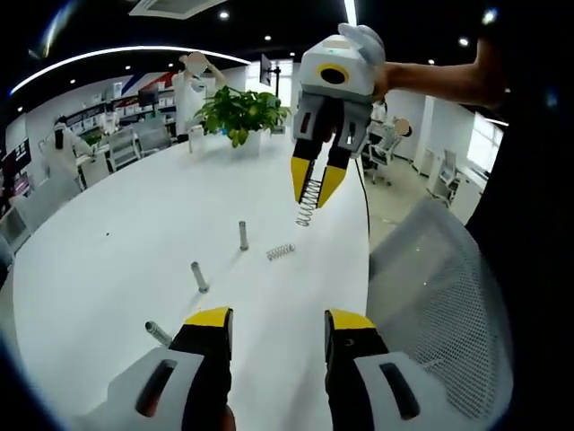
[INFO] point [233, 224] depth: 39.9 cm.
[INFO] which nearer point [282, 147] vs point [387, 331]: Point [387, 331].
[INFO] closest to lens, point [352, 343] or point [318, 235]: Point [352, 343].
